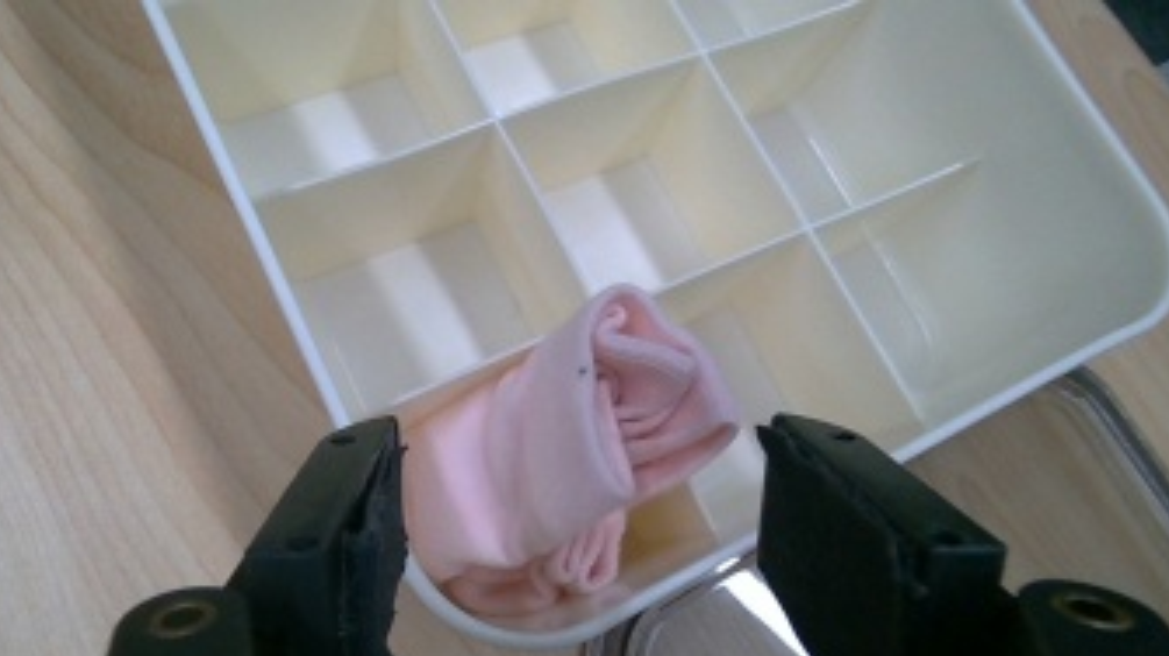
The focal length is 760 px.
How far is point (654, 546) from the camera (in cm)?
18.8
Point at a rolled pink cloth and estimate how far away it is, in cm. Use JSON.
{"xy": [574, 448], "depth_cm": 15.4}
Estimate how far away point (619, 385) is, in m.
0.164
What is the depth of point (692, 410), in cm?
15.9
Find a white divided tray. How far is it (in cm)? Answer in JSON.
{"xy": [1121, 329], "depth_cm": 16.9}
